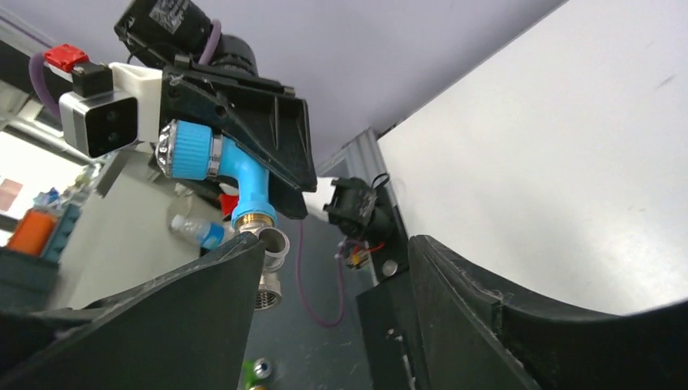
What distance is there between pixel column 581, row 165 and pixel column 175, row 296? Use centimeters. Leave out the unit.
56.0

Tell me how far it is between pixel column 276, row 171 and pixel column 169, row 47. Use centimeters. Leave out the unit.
15.9

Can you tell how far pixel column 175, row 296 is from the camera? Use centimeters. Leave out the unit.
7.7

